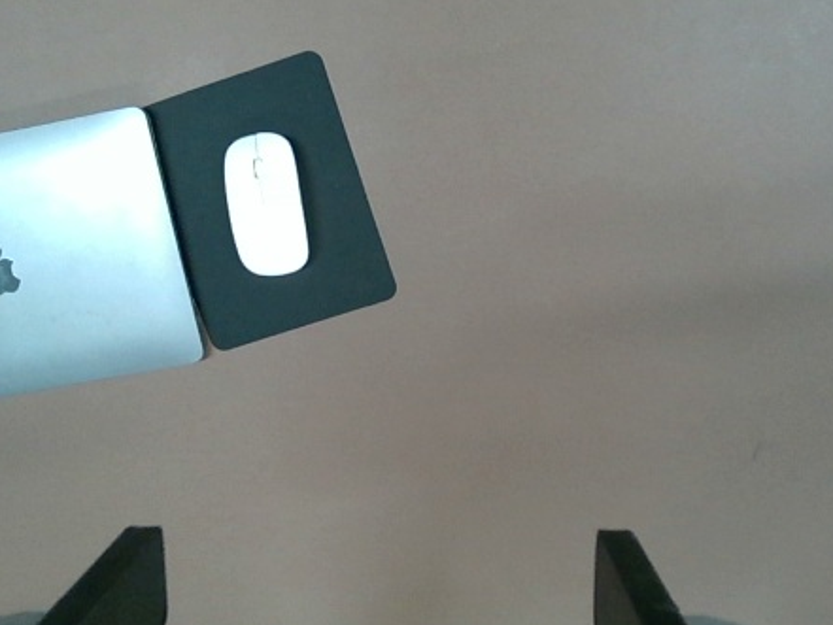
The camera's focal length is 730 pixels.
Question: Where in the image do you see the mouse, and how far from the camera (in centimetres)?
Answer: 269,201, 57.5 cm

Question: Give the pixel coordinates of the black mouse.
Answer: Not visible.

